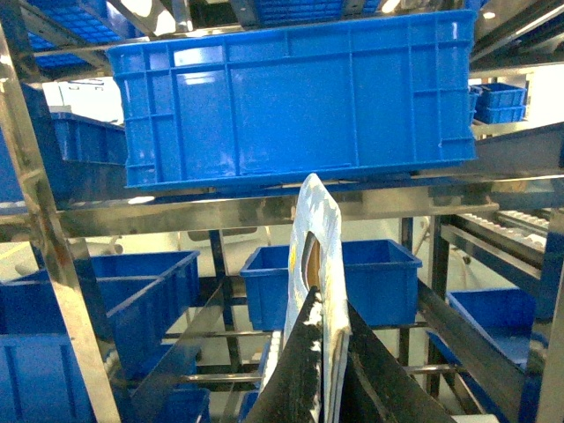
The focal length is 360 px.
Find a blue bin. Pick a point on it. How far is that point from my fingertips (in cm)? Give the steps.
Where the fingertips would meet: at (322, 300), depth: about 10.0 cm
Blue bin: at (269, 106), depth: about 41.1 cm
Forward = object depth - fingertip depth = 41.1 - 10.0 = 31.1 cm
Right of the fingertips: about -3.5 cm
Down from the fingertips: about -15.3 cm
Total distance = sqrt(forward^2 + right^2 + down^2) = sqrt(31.1^2 + (-3.5)^2 + (-15.3)^2) = 34.8 cm
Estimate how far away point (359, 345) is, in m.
0.073
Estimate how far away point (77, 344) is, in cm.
52.6
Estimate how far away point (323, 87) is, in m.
0.405
